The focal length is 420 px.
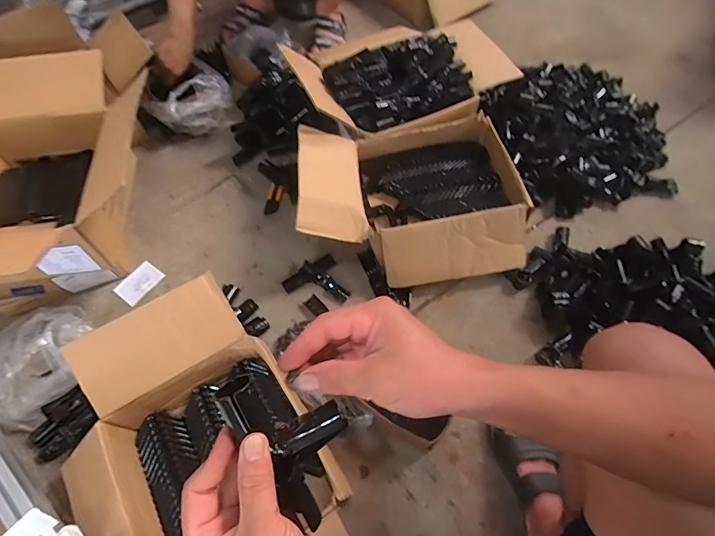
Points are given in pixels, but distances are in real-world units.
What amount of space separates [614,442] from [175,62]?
1323 mm

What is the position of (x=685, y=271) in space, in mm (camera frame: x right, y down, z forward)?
(677, 7, 859)

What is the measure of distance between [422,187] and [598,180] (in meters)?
0.420

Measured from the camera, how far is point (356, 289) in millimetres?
904

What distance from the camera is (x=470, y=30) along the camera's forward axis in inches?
46.23

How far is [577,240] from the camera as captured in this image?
3.208 feet

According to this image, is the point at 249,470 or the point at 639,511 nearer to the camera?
the point at 249,470

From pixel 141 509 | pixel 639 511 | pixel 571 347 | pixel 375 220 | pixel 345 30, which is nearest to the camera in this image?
pixel 639 511

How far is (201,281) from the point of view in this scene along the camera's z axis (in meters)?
0.742

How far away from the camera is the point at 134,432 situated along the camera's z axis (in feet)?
2.457

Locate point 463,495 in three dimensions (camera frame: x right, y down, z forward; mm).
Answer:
(186, 400, 732)

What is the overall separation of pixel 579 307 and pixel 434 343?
0.675 meters

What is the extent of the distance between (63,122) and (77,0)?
2.742 ft

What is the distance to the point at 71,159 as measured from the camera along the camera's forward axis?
3.105ft

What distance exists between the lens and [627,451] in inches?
12.07

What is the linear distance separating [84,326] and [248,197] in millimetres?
461

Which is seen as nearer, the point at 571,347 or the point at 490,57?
the point at 571,347

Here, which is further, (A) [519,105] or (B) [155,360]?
(A) [519,105]

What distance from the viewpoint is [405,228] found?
839 millimetres

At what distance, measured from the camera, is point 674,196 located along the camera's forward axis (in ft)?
3.365

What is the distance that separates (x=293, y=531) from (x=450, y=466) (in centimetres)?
53.7

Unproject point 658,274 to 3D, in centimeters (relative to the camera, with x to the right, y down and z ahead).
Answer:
(62.0, 1.3, 85.8)

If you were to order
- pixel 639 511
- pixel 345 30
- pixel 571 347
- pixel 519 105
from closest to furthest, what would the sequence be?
pixel 639 511
pixel 571 347
pixel 519 105
pixel 345 30
